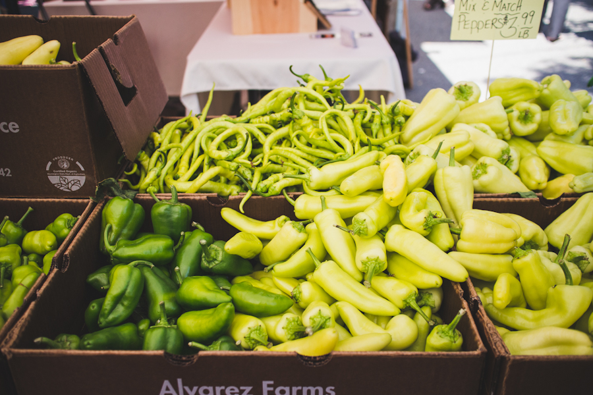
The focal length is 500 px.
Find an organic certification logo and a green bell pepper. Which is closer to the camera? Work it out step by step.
Organic certification logo: pixel (66, 174), depth ≈ 72.5 cm
Green bell pepper: pixel (113, 338), depth ≈ 55.8 cm
Compare the depths: 55.8 < 72.5
Closer to the camera: green bell pepper
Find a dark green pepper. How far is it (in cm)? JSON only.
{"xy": [141, 249], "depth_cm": 65.2}
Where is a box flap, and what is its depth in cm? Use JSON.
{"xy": [128, 85], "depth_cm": 78.5}
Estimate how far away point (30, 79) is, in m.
0.658
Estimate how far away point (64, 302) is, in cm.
61.2
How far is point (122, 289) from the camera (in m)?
0.597
